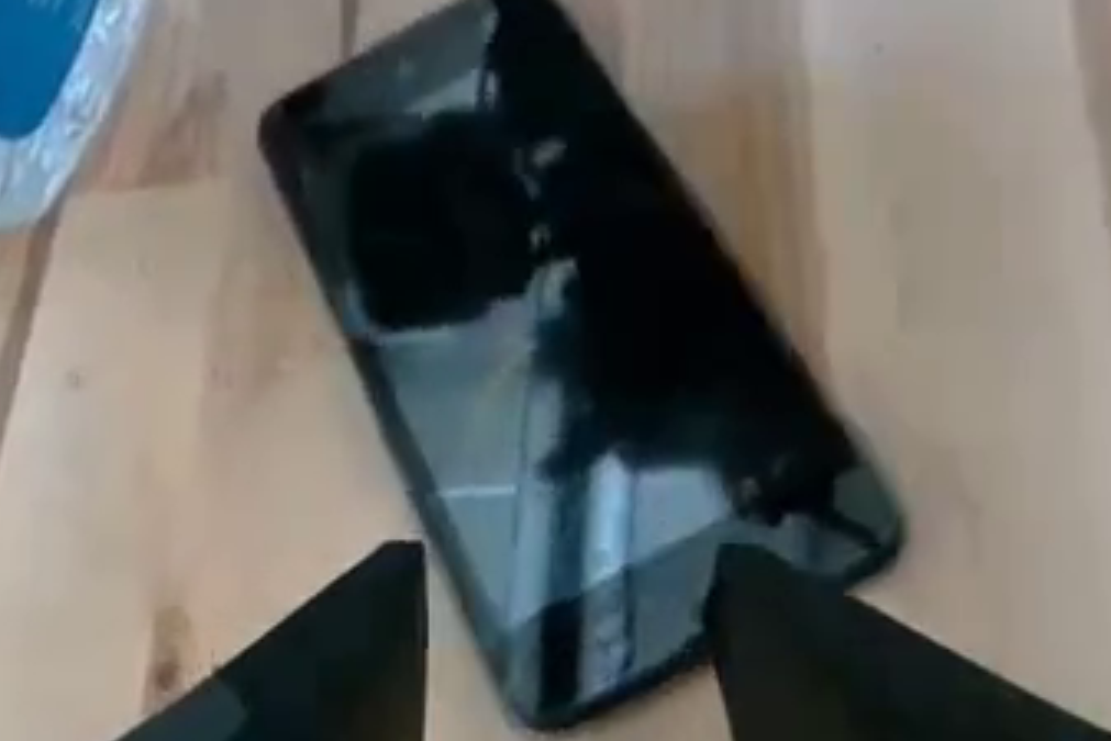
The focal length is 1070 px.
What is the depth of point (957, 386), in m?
0.188
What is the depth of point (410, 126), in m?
0.234
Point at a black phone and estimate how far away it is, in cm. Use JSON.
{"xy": [558, 350], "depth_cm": 20.5}
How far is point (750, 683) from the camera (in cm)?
9.5
